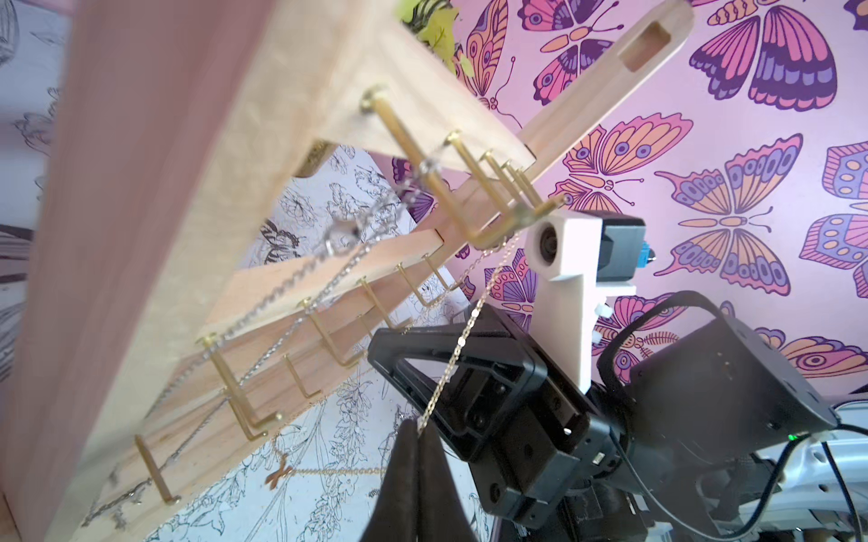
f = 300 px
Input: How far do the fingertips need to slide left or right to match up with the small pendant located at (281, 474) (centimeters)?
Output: left by 11.0
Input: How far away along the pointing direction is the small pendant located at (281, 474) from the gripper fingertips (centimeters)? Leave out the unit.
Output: 8.4
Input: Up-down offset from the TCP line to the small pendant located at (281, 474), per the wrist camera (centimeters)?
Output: down by 16.1
